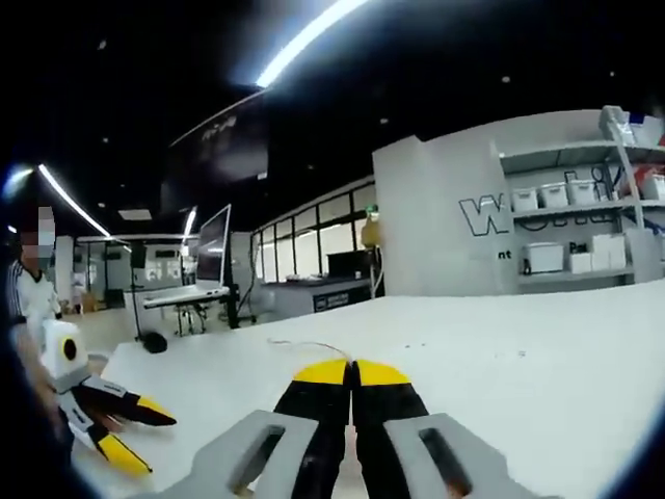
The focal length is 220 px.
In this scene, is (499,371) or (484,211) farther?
(484,211)

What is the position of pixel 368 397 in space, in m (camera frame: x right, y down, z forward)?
(0.009, 0.053, 0.071)

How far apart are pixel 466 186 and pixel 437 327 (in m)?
2.385

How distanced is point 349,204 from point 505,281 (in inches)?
120.96

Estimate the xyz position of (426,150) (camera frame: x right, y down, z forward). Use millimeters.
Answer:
(1113, -1461, 2558)

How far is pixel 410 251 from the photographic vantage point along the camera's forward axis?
106.50 inches

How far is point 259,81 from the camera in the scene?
1366 mm

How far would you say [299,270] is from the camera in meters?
5.061

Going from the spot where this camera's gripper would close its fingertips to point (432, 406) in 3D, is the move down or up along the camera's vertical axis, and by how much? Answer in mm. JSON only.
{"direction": "down", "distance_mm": 125}

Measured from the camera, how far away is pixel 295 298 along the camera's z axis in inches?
92.74

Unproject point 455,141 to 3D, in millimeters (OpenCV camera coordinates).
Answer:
(1456, -1521, 2303)

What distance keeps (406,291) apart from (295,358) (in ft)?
8.212

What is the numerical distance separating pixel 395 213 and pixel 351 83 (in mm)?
1736

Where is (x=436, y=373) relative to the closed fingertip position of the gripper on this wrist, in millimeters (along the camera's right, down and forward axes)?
(134, 126, 160)

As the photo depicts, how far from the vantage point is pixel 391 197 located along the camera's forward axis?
9.358ft

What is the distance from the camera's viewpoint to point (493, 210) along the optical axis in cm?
207.3

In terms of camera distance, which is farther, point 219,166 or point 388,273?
point 388,273

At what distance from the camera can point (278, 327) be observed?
66.1 centimetres

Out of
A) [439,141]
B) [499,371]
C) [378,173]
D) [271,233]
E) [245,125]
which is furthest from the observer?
[271,233]

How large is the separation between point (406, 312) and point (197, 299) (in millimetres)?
691

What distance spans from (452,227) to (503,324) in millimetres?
2248

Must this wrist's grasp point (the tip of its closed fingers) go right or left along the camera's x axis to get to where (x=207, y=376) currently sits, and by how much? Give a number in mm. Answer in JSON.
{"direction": "left", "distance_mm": 254}

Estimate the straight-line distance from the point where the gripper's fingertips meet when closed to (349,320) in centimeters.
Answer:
60.6

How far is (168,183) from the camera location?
0.662 meters

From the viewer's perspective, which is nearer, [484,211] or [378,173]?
[484,211]

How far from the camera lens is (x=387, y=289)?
2.892 metres

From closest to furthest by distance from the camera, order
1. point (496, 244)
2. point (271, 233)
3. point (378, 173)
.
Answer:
point (496, 244), point (378, 173), point (271, 233)
